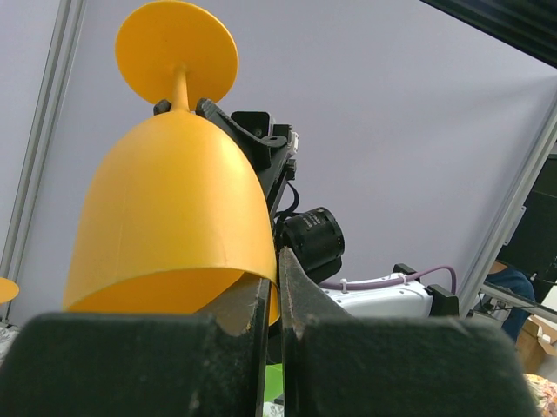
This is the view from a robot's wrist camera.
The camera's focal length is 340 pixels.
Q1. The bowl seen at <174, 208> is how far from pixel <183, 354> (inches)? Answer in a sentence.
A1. The segment joining pixel <183, 354> and the bowl seen at <174, 208> has a length of 4 inches.

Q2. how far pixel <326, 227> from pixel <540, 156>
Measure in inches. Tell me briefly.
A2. Between pixel <326, 227> and pixel <540, 156>, the distance is 30 inches.

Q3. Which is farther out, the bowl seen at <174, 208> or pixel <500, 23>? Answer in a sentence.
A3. Between the bowl seen at <174, 208> and pixel <500, 23>, the greater distance from the camera belongs to pixel <500, 23>.

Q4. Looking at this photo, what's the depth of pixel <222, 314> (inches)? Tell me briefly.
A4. The depth at pixel <222, 314> is 3 inches.

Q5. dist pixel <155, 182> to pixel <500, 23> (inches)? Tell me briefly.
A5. The distance from pixel <155, 182> to pixel <500, 23> is 36 inches.

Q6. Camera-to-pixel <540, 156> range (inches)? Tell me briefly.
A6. Looking through the camera, pixel <540, 156> is about 32 inches away.

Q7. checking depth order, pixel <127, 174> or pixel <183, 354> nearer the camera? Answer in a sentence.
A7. Of the two, pixel <127, 174> and pixel <183, 354>, the one nearest the camera is pixel <183, 354>.

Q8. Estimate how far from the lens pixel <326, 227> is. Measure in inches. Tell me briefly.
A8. From the lens, pixel <326, 227> is about 13 inches away.

